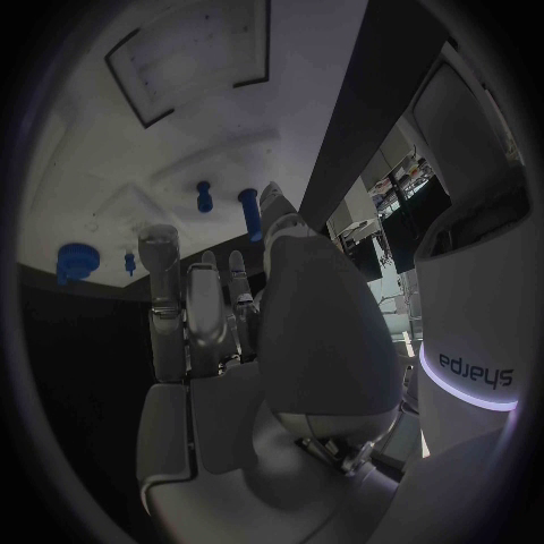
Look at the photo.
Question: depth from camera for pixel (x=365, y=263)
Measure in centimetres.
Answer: 144.1 centimetres

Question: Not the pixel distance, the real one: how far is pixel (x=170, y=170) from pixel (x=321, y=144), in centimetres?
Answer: 14.2 centimetres

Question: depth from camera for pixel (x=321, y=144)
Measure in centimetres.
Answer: 13.1 centimetres

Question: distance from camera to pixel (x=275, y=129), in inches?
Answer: 4.0 inches

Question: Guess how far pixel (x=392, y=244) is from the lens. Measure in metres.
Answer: 0.904 metres

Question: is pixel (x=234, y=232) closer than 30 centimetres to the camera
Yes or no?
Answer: yes

